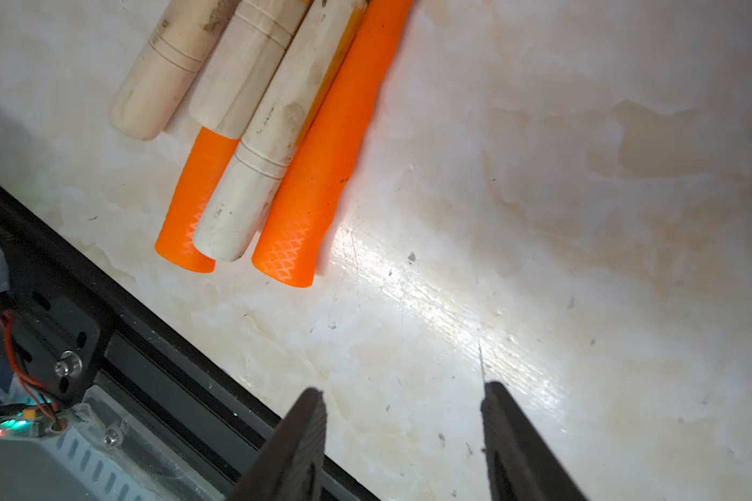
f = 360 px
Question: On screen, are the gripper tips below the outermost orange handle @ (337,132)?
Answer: yes

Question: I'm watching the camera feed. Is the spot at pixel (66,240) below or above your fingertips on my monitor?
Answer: above

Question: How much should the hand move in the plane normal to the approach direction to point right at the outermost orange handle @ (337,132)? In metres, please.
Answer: 0.03 metres to the left, then 0.04 metres up

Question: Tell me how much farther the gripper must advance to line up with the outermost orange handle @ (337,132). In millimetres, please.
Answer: 101 millimetres

